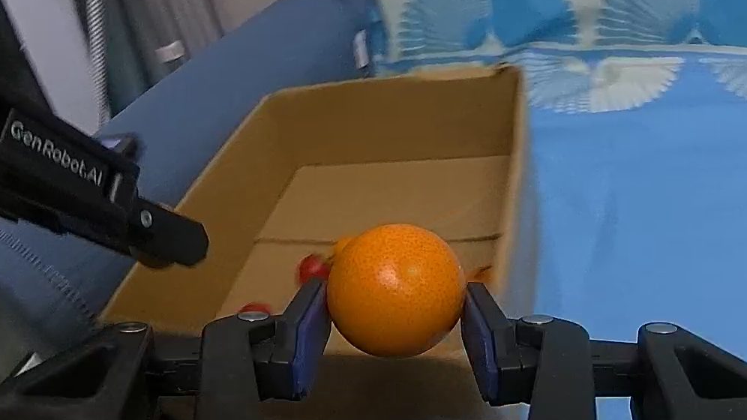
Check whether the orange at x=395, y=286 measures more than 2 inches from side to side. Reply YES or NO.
NO.
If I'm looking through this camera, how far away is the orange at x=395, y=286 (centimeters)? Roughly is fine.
13 centimeters.
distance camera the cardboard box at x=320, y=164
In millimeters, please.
659 millimeters.
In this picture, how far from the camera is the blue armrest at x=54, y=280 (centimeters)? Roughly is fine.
40 centimeters.
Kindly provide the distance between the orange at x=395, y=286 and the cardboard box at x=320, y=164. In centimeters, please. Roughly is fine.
54 centimeters.
